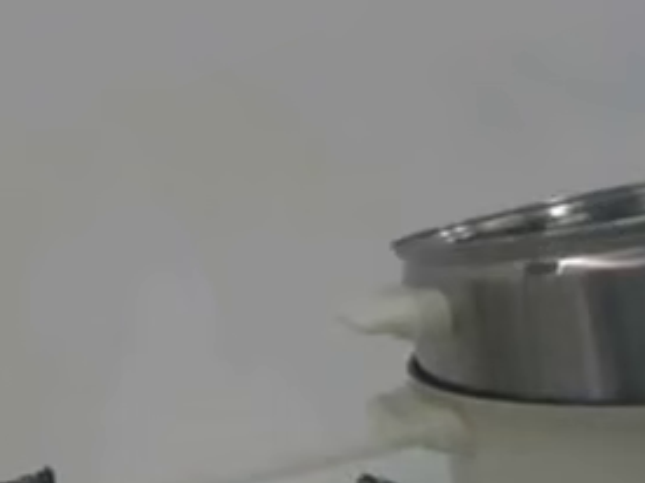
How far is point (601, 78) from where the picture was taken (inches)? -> 32 inches
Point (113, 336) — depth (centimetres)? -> 73 centimetres
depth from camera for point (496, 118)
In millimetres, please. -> 791 millimetres
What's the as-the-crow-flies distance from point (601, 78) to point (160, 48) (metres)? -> 0.42 metres
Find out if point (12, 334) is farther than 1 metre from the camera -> no
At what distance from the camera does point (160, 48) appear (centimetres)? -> 73 centimetres
